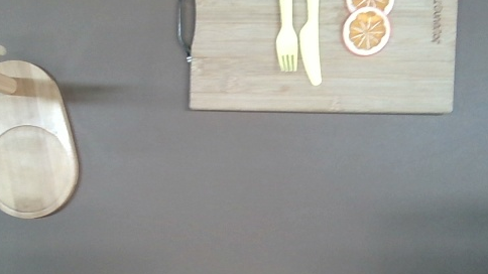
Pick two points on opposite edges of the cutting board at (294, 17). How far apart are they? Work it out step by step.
Physical size ≈ 32.2 cm
Edges: (196, 16), (456, 20)
Size in pixels = √((456 - 196)² + (20 - 16)²) = 260 px
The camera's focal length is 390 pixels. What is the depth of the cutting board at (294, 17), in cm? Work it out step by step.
Distance from the camera = focal length × physical size / size in pixels = 390 × 32.2 / 260 = 48.3 cm
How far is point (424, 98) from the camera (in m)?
0.482
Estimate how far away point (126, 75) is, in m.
0.530
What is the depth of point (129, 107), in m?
0.530
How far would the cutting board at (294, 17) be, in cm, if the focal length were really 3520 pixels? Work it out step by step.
Distance from the camera = focal length × physical size / size in pixels = 3520 × 32.2 / 260 = 435.9 cm
